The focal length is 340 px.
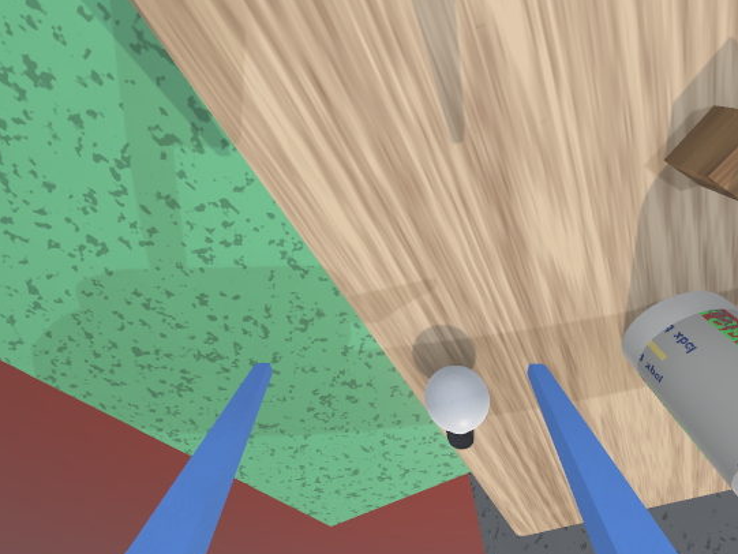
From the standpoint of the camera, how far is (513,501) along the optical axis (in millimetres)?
287

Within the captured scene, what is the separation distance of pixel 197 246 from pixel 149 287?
3.7 centimetres

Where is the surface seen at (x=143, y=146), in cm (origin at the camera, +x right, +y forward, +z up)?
(-8.7, 14.1, 5.1)

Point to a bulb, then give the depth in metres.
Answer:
(457, 403), 0.172 metres

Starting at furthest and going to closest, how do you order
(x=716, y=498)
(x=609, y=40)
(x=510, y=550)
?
(x=510, y=550) → (x=716, y=498) → (x=609, y=40)

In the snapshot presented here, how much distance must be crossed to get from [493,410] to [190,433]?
20.6 centimetres

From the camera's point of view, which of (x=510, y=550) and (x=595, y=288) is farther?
(x=510, y=550)

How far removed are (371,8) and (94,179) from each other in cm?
12.7

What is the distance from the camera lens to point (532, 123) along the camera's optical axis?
12.9 centimetres

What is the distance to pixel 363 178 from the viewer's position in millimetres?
143

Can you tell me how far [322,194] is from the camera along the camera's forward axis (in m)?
0.148

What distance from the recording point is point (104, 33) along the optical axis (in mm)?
121

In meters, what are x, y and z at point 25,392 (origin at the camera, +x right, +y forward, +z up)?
(-1.102, 1.185, -0.374)

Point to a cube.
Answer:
(737, 152)

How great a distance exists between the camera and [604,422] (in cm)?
22.6

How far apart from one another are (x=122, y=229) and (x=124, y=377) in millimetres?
102

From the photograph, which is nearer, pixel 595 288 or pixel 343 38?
pixel 343 38

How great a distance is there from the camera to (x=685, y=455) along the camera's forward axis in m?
0.246

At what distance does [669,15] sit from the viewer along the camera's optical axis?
0.109 m
